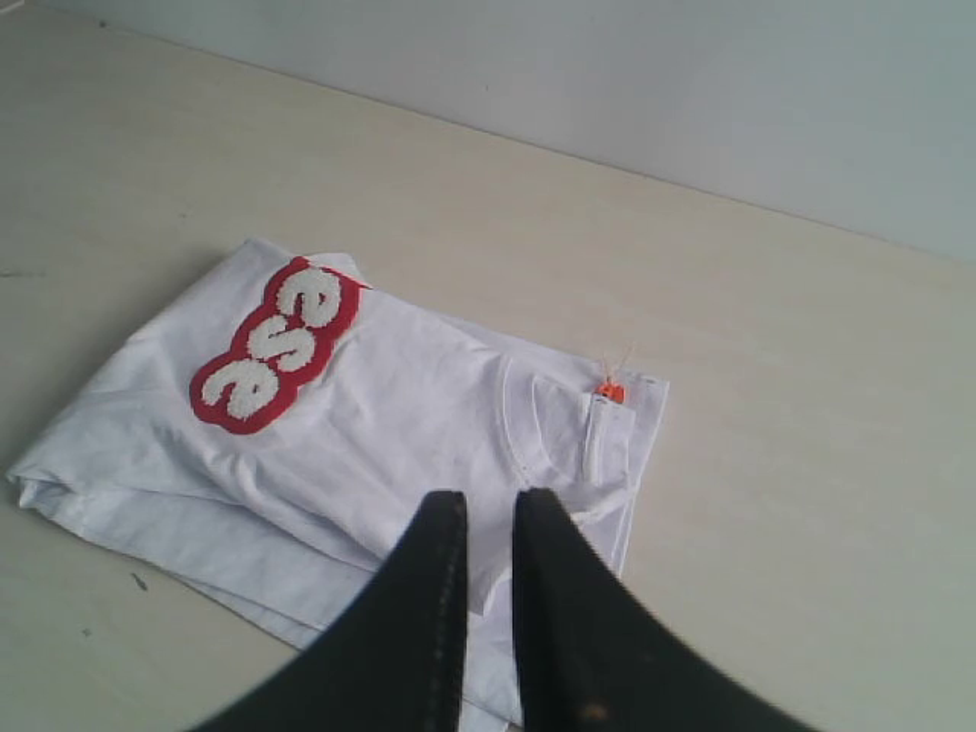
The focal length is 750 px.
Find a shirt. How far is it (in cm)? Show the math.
Location: (412, 412)
Edges: (262, 628), (423, 310)
Size in the image = √((423 - 262)² + (628 - 310)²) = 356 px
Physical size ≈ 20.6 cm
Distance from the camera = focal length × physical size / size in the image = 750 × 20.6 / 356 = 43.4 cm
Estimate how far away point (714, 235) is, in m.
0.602
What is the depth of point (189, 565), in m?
0.403
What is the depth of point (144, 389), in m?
0.456
